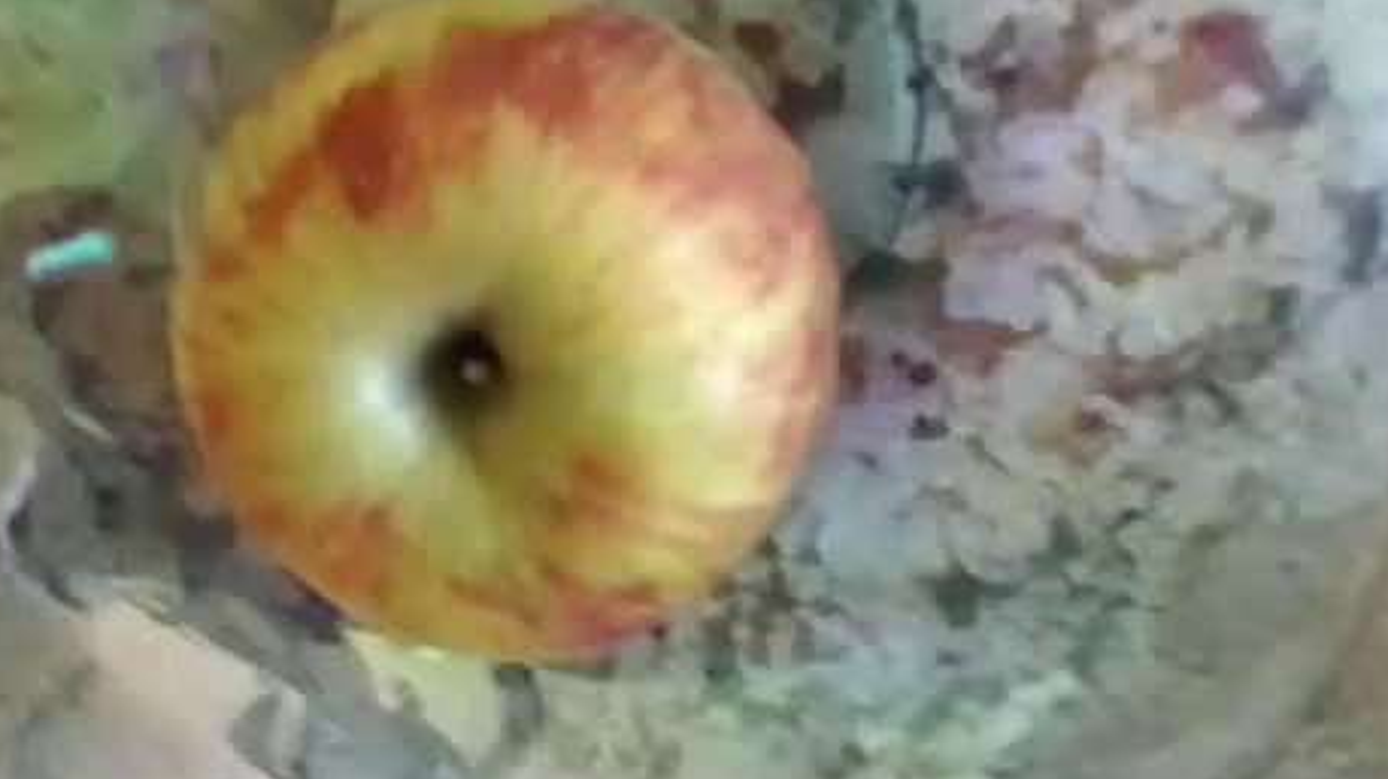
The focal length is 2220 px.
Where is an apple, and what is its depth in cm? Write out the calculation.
Location: (507, 280)
Endpoints: (194, 234), (829, 407)
Span in pixels = √((829 - 194)² + (407 - 234)²) = 658 px
True span ≈ 7.7 cm
Depth = focal length · true span / span in pixels = 2220 · 7.7 / 658 = 26.0 cm
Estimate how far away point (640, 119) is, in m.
0.250
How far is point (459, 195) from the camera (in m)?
0.249
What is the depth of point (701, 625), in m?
0.343
